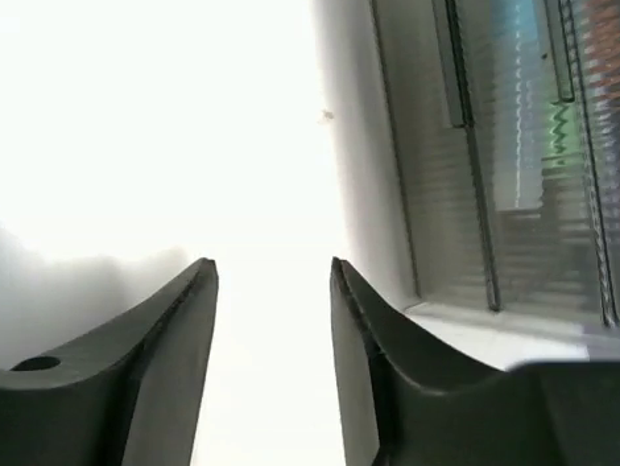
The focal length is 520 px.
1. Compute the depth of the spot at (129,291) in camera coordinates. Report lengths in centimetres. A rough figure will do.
~20 centimetres
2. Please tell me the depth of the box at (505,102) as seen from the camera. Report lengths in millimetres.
~205 millimetres
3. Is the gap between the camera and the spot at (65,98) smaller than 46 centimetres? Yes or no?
yes
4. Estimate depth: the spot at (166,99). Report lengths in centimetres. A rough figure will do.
~21 centimetres
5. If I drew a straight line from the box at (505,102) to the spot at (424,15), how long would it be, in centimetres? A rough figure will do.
~6 centimetres
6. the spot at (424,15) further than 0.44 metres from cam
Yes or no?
no
